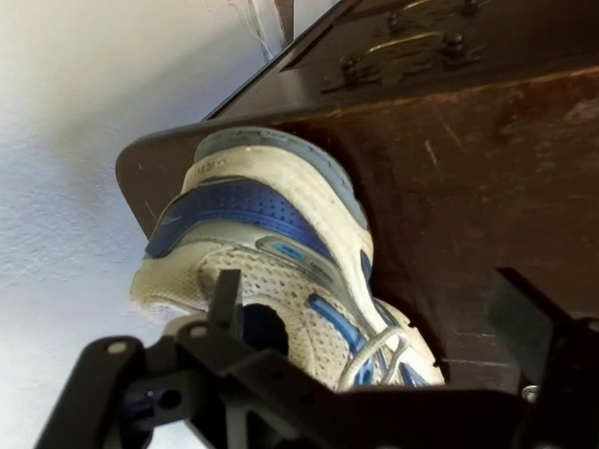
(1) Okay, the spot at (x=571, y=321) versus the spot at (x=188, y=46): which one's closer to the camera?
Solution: the spot at (x=571, y=321)
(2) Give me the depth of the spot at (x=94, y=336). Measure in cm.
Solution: 52.5 cm
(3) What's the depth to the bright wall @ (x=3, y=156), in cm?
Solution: 43.4 cm
